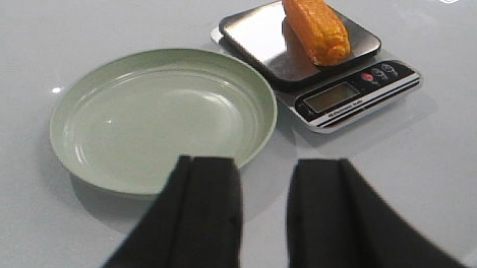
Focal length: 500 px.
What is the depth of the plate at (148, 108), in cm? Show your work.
Physical span ≈ 19.2 cm
Edge pixels: (55, 153), (267, 84)
Apparent span = sqrt((267 - 55)^2 + (153 - 84)^2) = 223 px
Distance from the camera = focal length * physical span / apparent span = 500 * 19.2 / 223 = 43.0 cm
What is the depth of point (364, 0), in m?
0.685
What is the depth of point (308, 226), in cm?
8.8
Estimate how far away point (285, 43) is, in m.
0.521
